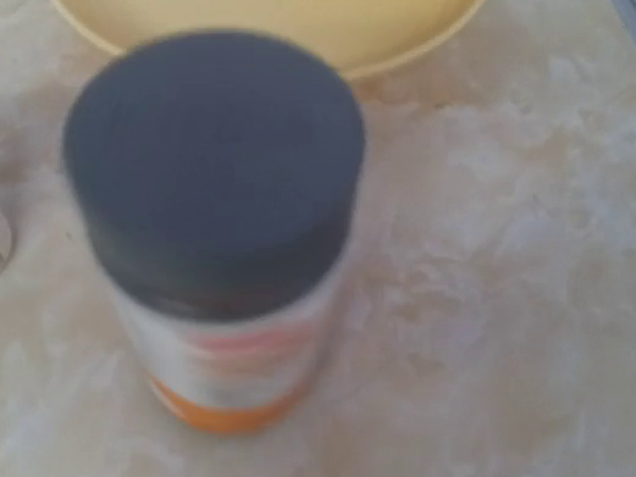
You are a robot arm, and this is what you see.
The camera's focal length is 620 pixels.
Operator: Let me know the depth of the spot at (402, 233). A rough figure will do. Tell me briefly.
Robot: 218 millimetres.
Operator: Estimate the distance between the camera and the spot at (514, 323). A rough figure will do. Tell me briefly.
Robot: That's 206 millimetres.
Operator: Distance of the spot at (514, 323) relative to the spot at (484, 275)? A rough figure will do. Tell me briefly.
Robot: It's about 20 millimetres.
